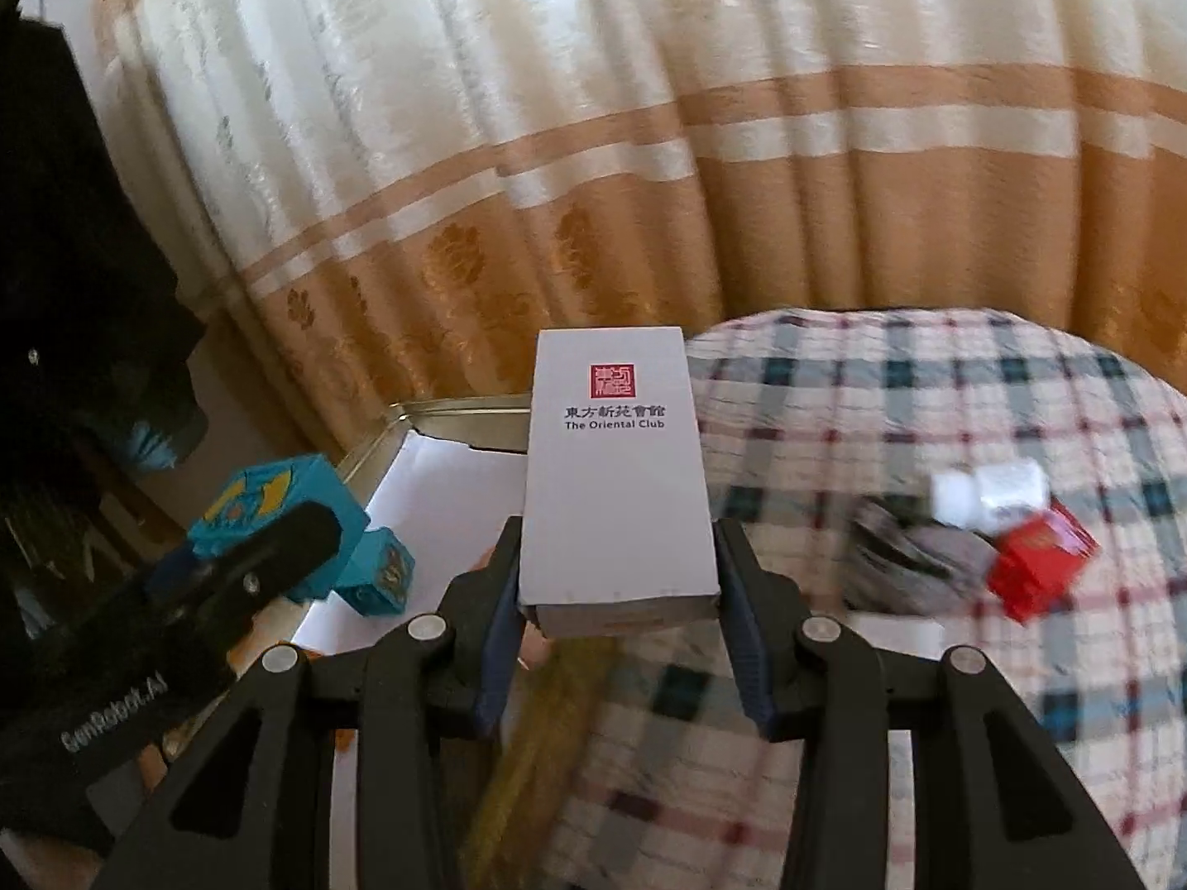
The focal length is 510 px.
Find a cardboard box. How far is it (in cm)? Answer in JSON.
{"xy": [615, 518], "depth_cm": 10.2}
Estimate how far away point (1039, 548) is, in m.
0.147
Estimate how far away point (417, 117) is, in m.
0.475
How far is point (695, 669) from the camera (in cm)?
19.4
